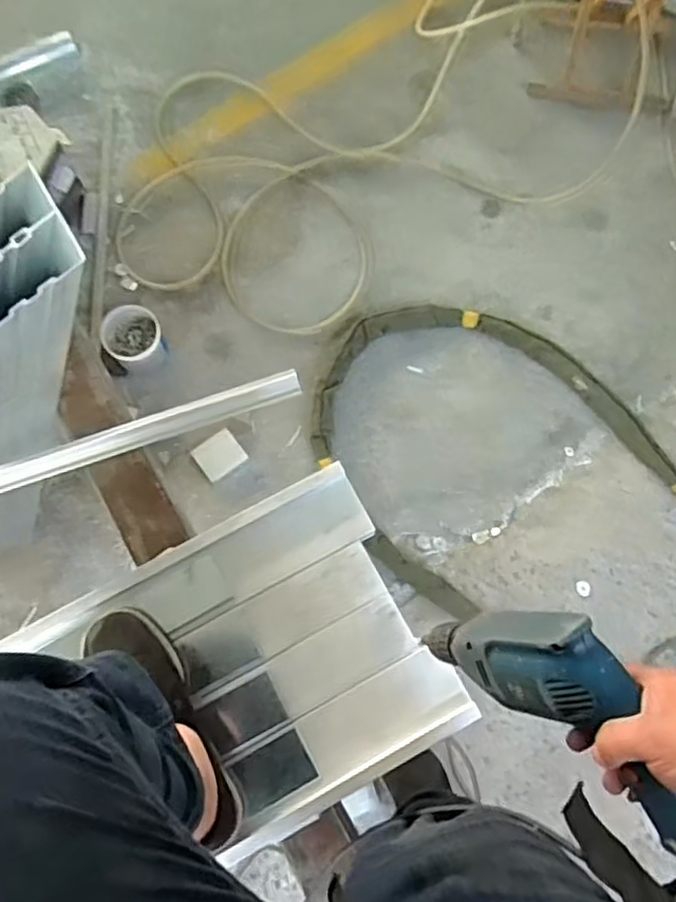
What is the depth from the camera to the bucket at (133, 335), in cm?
141.1
